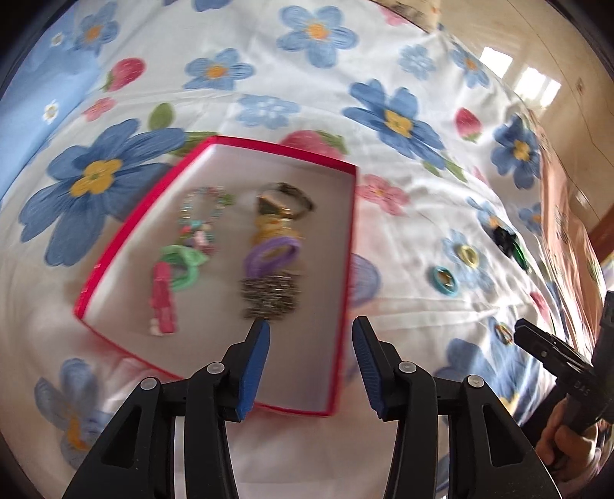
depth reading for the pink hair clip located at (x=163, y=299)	0.16 m
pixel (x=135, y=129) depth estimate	0.26 m
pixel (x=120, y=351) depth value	0.12 m
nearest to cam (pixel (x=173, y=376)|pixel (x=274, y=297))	pixel (x=173, y=376)
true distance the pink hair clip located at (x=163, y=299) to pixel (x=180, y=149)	0.23 m
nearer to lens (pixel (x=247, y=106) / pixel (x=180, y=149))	pixel (x=180, y=149)
